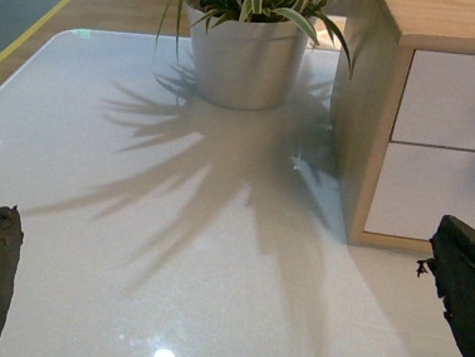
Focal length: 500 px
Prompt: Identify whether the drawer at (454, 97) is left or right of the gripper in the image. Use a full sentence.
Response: The drawer at (454, 97) lies to the gripper's right.

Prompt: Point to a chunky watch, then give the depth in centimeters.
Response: This image doesn't seem to have a chunky watch in it.

